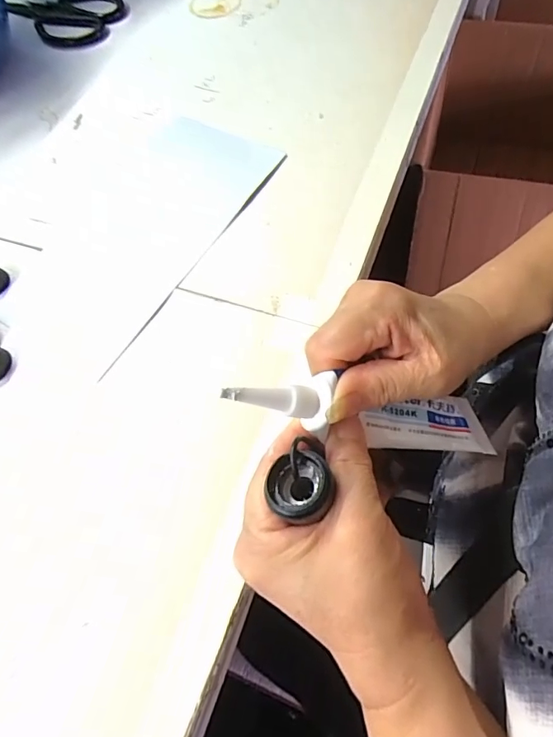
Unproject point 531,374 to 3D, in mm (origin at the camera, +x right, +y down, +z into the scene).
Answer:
(184, 3, 320)

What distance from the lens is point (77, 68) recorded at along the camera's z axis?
481 mm

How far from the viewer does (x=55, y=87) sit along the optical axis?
47.5 centimetres

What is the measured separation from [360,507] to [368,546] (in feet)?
0.048

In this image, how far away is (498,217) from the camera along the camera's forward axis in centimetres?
70.9

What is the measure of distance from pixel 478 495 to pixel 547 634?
0.107m

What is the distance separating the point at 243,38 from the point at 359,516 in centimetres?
49.9

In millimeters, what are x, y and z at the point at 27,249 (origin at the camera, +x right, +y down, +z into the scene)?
(-194, -98, 396)

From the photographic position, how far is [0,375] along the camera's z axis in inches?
13.93

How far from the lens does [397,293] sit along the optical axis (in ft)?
0.714

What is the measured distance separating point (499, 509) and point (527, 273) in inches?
5.41

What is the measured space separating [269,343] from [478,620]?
0.204 m

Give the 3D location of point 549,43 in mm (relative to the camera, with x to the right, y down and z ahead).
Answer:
(524, -627, 789)

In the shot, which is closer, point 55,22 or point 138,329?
point 138,329

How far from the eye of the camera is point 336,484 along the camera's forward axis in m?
0.203

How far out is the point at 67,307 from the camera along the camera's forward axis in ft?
1.230

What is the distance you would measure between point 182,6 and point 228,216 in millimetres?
321

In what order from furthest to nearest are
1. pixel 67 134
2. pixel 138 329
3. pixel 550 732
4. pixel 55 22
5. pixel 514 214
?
pixel 514 214 → pixel 55 22 → pixel 67 134 → pixel 138 329 → pixel 550 732

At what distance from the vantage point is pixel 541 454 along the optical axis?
0.710ft

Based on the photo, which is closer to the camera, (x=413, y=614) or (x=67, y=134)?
(x=413, y=614)

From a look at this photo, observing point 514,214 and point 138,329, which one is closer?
point 138,329

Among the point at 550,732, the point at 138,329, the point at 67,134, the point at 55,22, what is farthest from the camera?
the point at 55,22

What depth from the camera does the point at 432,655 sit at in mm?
190
